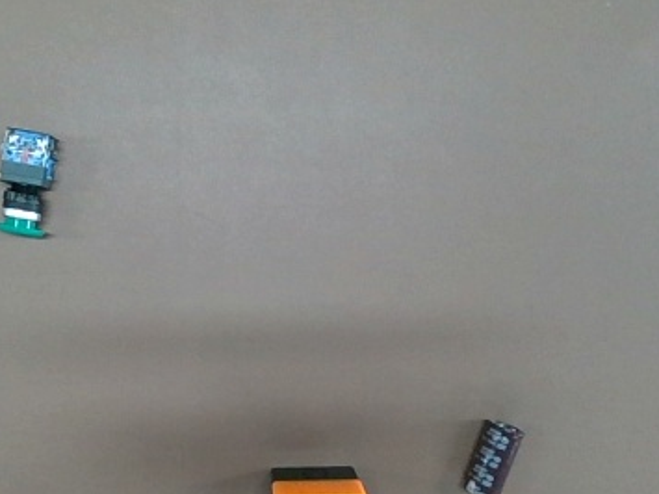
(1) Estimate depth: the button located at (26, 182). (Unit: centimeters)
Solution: 52.4 cm.
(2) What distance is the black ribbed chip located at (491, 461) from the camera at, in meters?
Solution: 0.582 m.
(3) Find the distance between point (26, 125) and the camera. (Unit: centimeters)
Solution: 54.8 cm.
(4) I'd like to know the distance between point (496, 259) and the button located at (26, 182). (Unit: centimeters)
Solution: 37.2 cm.
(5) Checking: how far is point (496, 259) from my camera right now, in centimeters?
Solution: 59.8 cm.
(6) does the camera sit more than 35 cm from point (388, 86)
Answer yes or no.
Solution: Yes.
